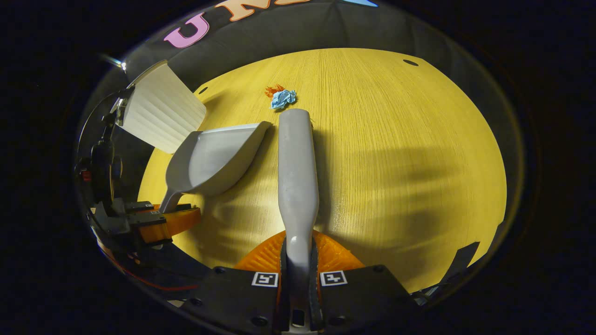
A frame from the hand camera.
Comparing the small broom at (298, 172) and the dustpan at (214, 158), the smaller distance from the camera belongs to the small broom.
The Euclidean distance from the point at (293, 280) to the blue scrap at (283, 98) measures 10.4 in.
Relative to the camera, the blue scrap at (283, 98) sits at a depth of 8.4 in.
